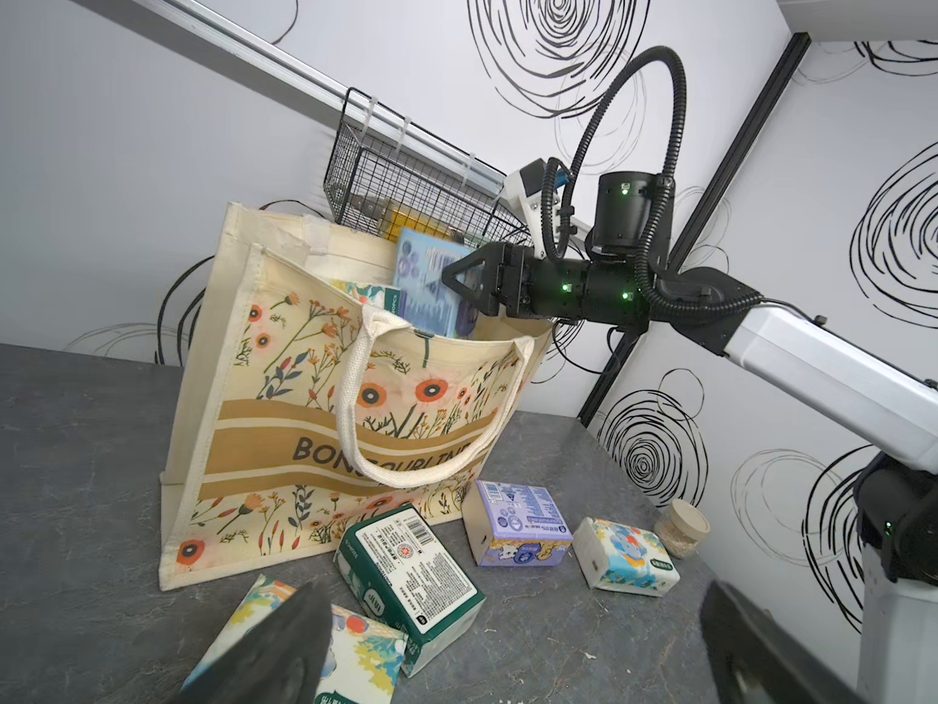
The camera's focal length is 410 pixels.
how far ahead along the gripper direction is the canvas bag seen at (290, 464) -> 24.8 centimeters.
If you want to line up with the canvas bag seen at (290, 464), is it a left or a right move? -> Left.
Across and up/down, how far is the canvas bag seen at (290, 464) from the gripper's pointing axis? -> 21.9 centimeters to the left and 16.7 centimeters down.
